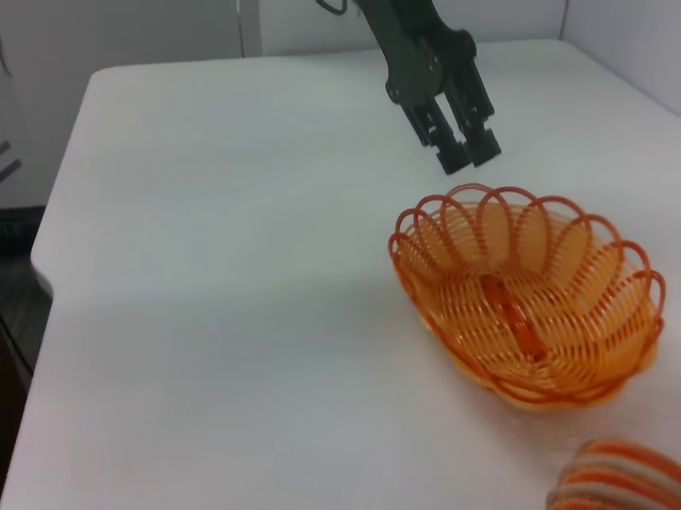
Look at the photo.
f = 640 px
What is the depth value of point x=663, y=30?

Point x=663, y=30 sits about 0.633 m away.

What is the depth value of point x=664, y=379?

Estimated at 0.350 m.

What distance separates point x=43, y=480 from the camera?

0.303 m from the camera.

farther from camera: point x=106, y=454 or point x=182, y=154?

Point x=182, y=154, by depth.

Is the gap between the camera and point x=577, y=132 smaller than 0.4 m? Write 1 for yes and 0 for no.

0

More than 1 m between the camera and point x=256, y=146? Write 1 for yes and 0 for no.

0

